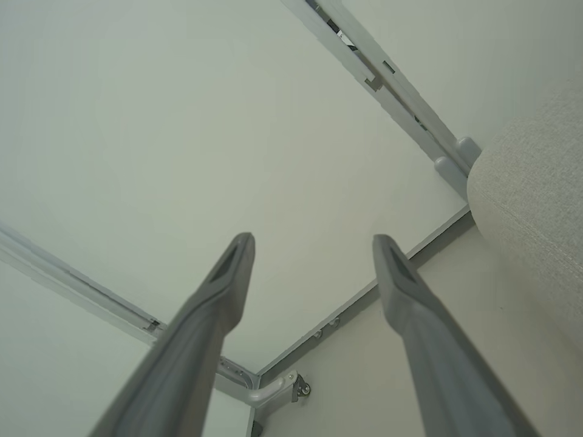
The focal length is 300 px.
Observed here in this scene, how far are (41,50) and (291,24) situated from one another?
1.883 feet

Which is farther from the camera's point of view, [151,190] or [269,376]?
[269,376]

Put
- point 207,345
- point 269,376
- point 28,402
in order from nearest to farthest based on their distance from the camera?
point 207,345 → point 28,402 → point 269,376

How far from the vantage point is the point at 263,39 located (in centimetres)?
64.6

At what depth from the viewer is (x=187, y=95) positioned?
27.64 inches

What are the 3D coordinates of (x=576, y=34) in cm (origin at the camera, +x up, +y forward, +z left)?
(39.8, 58.6, -61.4)

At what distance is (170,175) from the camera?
2.590 ft

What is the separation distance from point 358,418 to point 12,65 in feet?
3.905

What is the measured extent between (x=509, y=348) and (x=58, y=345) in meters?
1.010

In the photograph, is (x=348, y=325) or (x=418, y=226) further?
(x=348, y=325)

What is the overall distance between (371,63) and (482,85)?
0.847 ft

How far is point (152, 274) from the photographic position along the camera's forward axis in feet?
3.060

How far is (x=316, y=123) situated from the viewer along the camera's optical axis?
71.4 centimetres

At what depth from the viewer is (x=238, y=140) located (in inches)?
29.18

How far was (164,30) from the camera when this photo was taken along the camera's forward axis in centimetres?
64.7

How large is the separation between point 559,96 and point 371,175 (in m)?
0.436

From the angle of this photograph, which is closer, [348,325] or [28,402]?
[28,402]

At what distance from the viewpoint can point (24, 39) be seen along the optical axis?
663 mm

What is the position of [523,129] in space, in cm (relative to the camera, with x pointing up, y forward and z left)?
(11.5, 36.7, -29.9)

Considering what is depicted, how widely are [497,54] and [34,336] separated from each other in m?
1.248

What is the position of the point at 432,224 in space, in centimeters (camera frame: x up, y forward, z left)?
(-1.6, 80.5, -38.7)

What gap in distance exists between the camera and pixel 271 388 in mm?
950

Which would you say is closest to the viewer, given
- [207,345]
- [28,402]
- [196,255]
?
[207,345]
